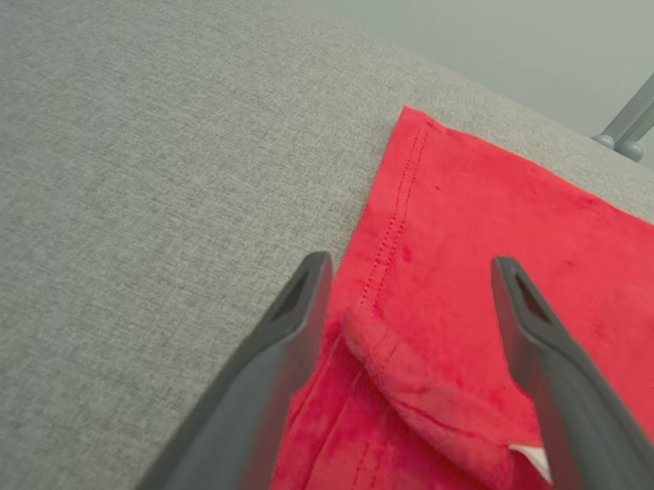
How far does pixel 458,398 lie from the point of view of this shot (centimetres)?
12.1
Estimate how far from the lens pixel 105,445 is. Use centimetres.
11.2
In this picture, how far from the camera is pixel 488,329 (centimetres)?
14.5
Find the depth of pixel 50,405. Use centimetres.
11.6
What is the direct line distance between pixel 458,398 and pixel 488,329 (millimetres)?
35
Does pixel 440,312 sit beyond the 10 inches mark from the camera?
no
